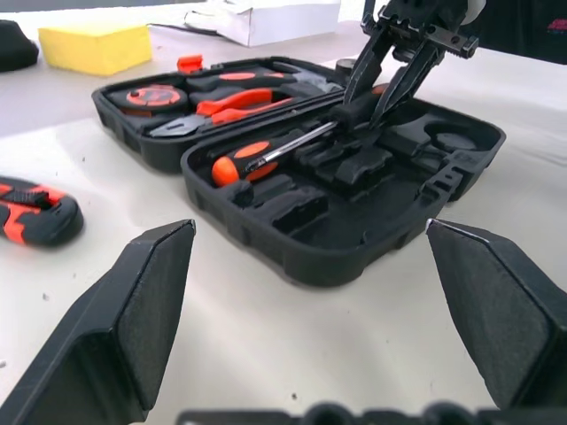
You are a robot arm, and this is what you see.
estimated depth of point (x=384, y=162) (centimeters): 24.7
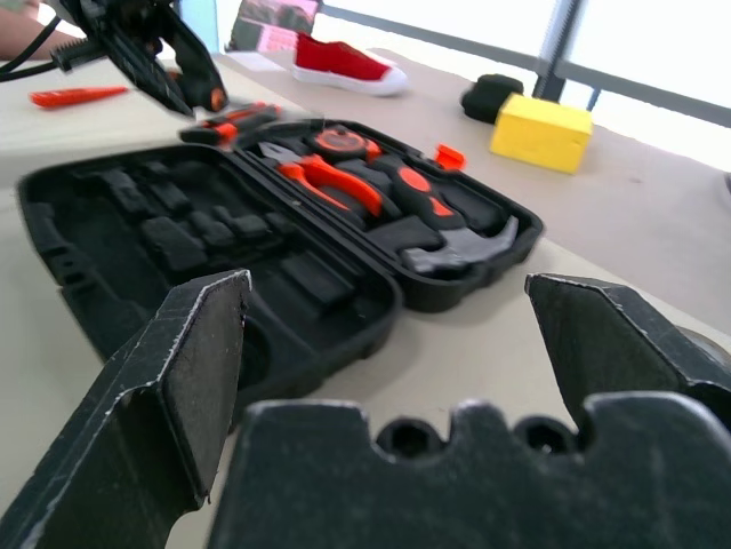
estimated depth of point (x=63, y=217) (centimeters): 28.5
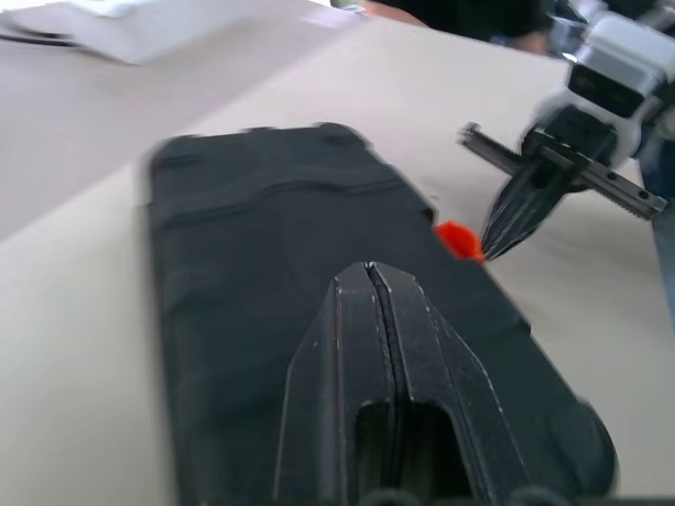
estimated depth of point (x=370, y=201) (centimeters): 22.3
